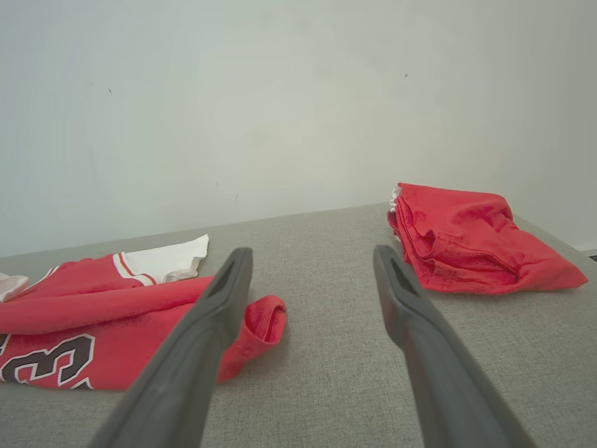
The distance from the camera to the spot at pixel (411, 235) comes out to 31.2 centimeters.
The direct distance between the spot at pixel (225, 416) and the spot at pixel (159, 412) works out to 18.8 centimeters.
From where the picture was taken, the spot at pixel (55, 414) is about 23.0 centimeters away.
The spot at pixel (475, 128) has a depth from the camera of 61.9 centimeters.
